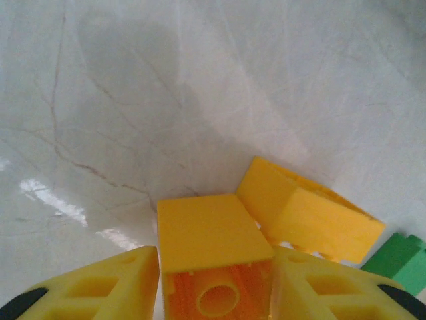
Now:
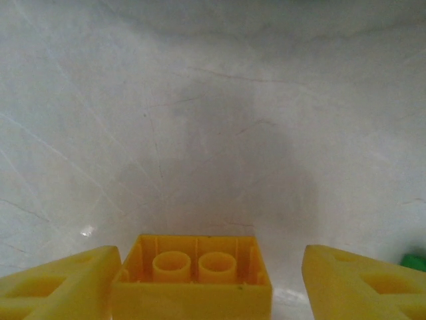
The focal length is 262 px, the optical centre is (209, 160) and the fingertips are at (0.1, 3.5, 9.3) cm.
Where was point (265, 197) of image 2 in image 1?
[354, 161]
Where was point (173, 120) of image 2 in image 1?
[336, 69]
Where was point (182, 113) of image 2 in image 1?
[345, 67]
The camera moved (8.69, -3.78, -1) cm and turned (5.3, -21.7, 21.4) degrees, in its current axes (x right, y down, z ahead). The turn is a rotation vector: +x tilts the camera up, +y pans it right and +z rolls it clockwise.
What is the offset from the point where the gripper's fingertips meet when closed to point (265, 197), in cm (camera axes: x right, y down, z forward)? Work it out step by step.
In image 1: (354, 161)
Lens distortion: small
Corrected for the turn = (354, 161) rotated by (-5.3, 21.7, -21.4) degrees = (514, 95)
Disparity in x = 514 - 265 = 249 px
Pixels from centre = 514 - 209 = 305 px
Depth = (focal length * move right - pixels from centre * move ahead) / disparity = (262 * 8.69 - 305 * (-1)) / 249 = (2276.78 - (-305)) / 249 = 2581.78 / 249 = 10.4 cm
Right of the camera = (x - centre x) * depth / focal length = (265 - 209) * 10.4 / 262 = 2.2 cm
Down from the camera = (y - centre y) * depth / focal length = (197 - 160) * 10.4 / 262 = 1.5 cm
Offset = (right, down, depth) - fingertips = (2.2, 1.5, 10.4) - (0.1, 3.5, 9.3) = (2.1, -2.0, 1.1) cm
Between the fingers? no
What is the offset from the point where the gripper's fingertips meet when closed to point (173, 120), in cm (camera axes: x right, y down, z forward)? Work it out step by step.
In image 1: (336, 69)
Lens distortion: small
Corrected for the turn = (336, 69) rotated by (-5.3, 21.7, -21.4) degrees = (427, 4)
Disparity in x = 427 - 173 = 254 px
Pixels from centre = 427 - 209 = 218 px
Depth = (focal length * move right - pixels from centre * move ahead) / disparity = (262 * 8.69 - 218 * (-1)) / 254 = (2276.78 - (-218)) / 254 = 2494.78 / 254 = 9.8 cm
Right of the camera = (x - centre x) * depth / focal length = (173 - 209) * 9.8 / 262 = -1.3 cm
Down from the camera = (y - centre y) * depth / focal length = (120 - 160) * 9.8 / 262 = -1.5 cm
Offset = (right, down, depth) - fingertips = (-1.3, -1.5, 9.8) - (0.1, 3.5, 9.3) = (-1.4, -5.0, 0.5) cm
Between the fingers? no
